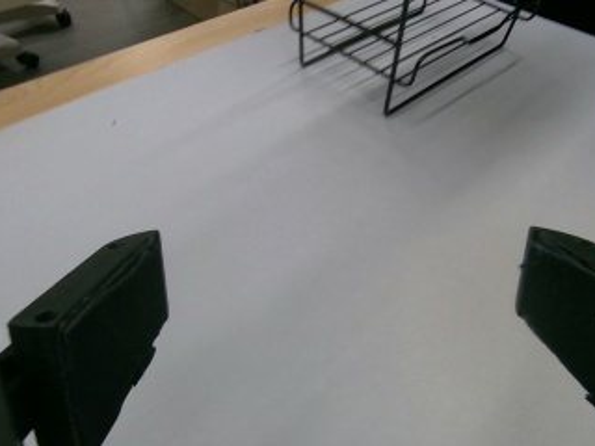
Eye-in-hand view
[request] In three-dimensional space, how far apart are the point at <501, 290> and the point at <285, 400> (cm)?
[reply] 14.0
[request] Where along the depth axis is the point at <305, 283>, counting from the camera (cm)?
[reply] 23.8
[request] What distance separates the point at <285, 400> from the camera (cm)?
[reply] 19.6
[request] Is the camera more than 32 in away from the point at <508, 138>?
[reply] no
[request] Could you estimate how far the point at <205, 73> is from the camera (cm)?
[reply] 38.4
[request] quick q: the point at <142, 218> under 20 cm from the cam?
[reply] no
